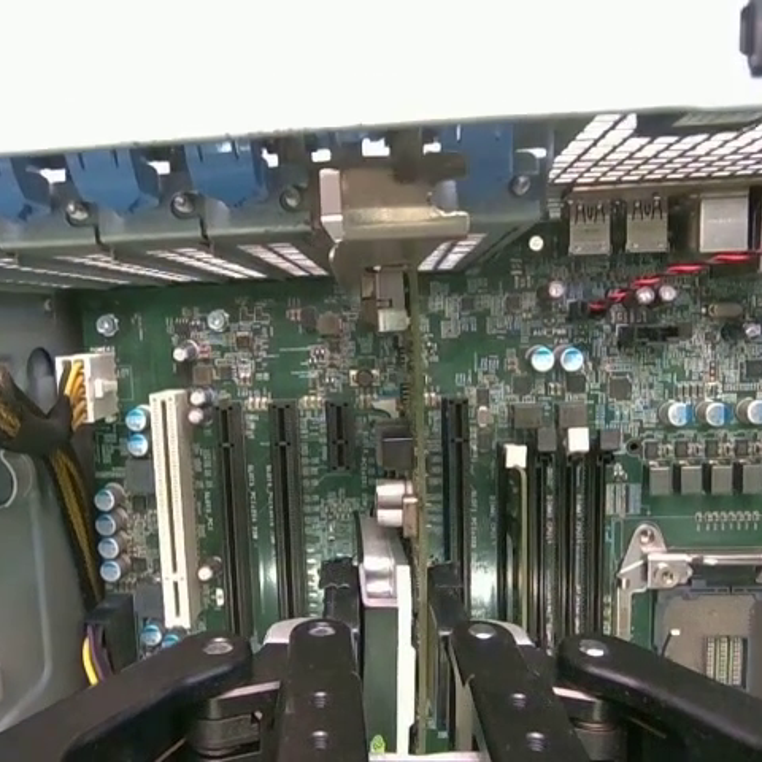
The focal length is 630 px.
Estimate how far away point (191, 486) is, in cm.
23.1
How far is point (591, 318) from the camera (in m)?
0.203
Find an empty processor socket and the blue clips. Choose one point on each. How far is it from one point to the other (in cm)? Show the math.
Empty processor socket: at (738, 621), depth ≈ 22.1 cm
Blue clips: at (224, 167), depth ≈ 10.1 cm
Difference across the image ≈ 19.9 cm
Depth difference = 22.1 − 10.1 = 12.0 cm
Total distance = √(difference across the image² + depth difference²) = √(19.9² + 12.0²) = 23.2 cm
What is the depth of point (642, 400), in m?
0.218
